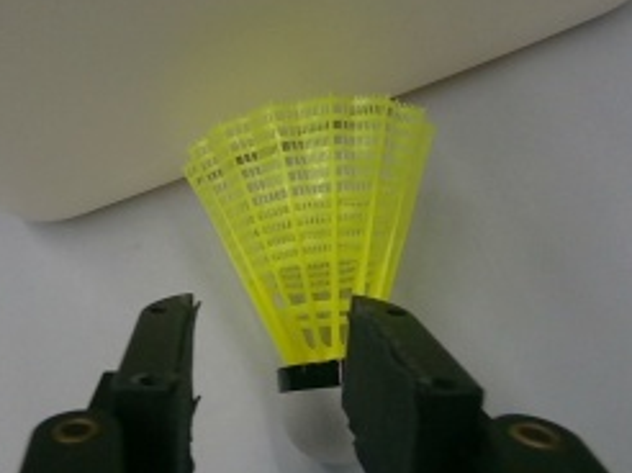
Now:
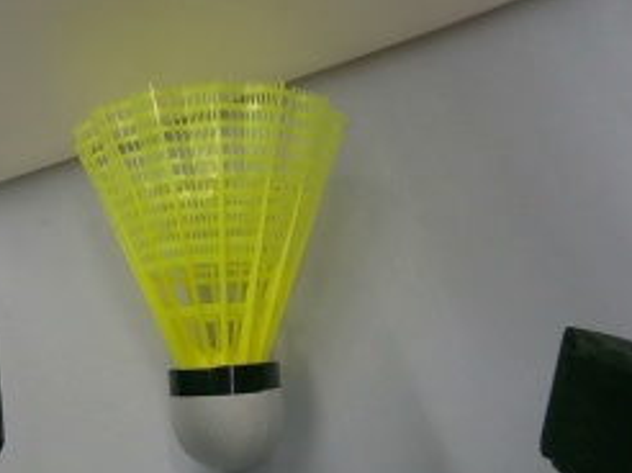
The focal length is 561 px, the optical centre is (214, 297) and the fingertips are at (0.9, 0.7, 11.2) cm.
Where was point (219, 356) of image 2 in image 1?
[329, 351]
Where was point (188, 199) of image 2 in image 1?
[303, 202]
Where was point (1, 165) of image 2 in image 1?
[102, 192]
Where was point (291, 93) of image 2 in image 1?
[394, 105]
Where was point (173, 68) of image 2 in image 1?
[274, 93]
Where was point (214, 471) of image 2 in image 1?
[317, 466]
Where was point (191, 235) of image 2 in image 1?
[305, 236]
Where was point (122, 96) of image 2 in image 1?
[240, 113]
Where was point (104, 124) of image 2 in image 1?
[222, 140]
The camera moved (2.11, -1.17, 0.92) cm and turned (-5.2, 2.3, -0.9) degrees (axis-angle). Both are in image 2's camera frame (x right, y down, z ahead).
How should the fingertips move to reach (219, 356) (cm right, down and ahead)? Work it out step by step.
Same point in image 1: (329, 351)
Lens distortion: small
Without the rotation = (329, 351) rotated by (5.2, -2.3, 0.9) degrees = (305, 301)
Shift in x = 305 - 219 = 86 px
Pixels from centre = 305 - 214 = 91 px
Depth = (focal length × move right - pixels from centre × move ahead) / shift = (561 × 2.11 - 91 × 0.92) / 86 = (1183.71 - 83.72) / 86 = 1099.99 / 86 = 12.8 cm
Right of the camera = (x - centre x) × depth / focal length = (219 - 214) × 12.8 / 561 = 0.1 cm
Down from the camera = (y - centre y) × depth / focal length = (356 - 297) × 12.8 / 561 = 1.3 cm
Offset = (right, down, depth) - fingertips = (0.1, 1.3, 12.8) - (0.9, 0.7, 11.2) = (-0.8, 0.6, 1.6) cm
Between the fingers? maybe
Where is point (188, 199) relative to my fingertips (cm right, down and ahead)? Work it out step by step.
Same point in image 1: (303, 202)
Lens distortion: small
Without the rotation = (303, 202) rotated by (5.2, -2.3, 0.9) degrees = (283, 151)
Shift in x = 283 - 188 = 95 px
Pixels from centre = 283 - 214 = 69 px
Depth = (focal length × move right - pixels from centre × move ahead) / shift = (561 × 2.11 - 69 × 0.92) / 95 = (1183.71 - 63.48) / 95 = 1120.23 / 95 = 11.8 cm
Right of the camera = (x - centre x) × depth / focal length = (188 - 214) × 11.8 / 561 = -0.5 cm
Down from the camera = (y - centre y) × depth / focal length = (199 - 297) × 11.8 / 561 = -2.1 cm
Offset = (right, down, depth) - fingertips = (-0.5, -2.1, 11.8) - (0.9, 0.7, 11.2) = (-1.4, -2.8, 0.6) cm
Between the fingers? no
